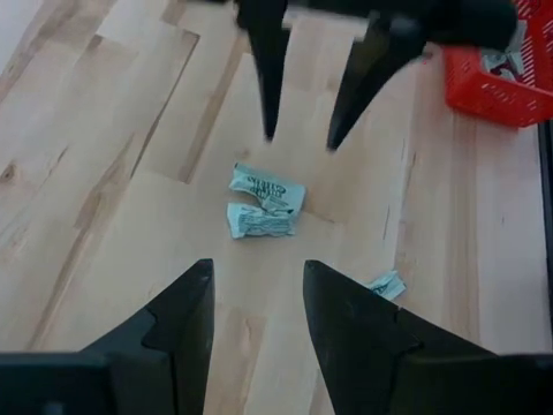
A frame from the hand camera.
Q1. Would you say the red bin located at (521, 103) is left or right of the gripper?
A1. right

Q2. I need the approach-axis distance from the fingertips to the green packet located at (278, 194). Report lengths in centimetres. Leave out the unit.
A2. 19.3

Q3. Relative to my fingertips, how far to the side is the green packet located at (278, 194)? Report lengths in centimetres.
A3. right 3.1

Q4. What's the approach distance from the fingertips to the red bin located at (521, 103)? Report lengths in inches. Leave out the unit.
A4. 10.5

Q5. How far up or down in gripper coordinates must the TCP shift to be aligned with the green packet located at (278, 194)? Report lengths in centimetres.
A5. down 3.5

